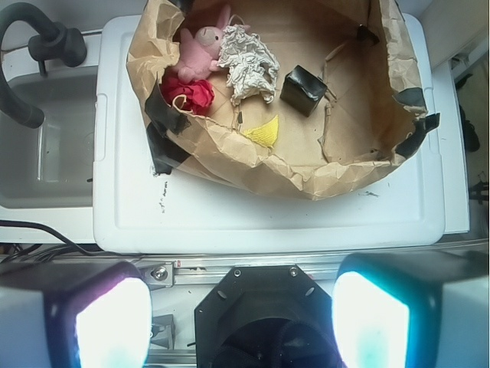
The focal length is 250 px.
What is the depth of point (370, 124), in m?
0.290
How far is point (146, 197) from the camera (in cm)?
28.2
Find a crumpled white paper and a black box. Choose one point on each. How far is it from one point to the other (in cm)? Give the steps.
Crumpled white paper: at (249, 66), depth ≈ 26.6 cm
Black box: at (304, 89), depth ≈ 25.4 cm
Offset across the image ≈ 6.2 cm
Depth offset = 26.6 − 25.4 = 1.2 cm
Distance = √(offset across the image² + depth offset²) = √(6.2² + 1.2²) = 6.3 cm
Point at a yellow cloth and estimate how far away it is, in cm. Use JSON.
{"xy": [263, 131], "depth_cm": 27.1}
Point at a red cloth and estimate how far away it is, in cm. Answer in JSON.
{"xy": [191, 94], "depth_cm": 25.8}
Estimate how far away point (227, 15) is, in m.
0.278
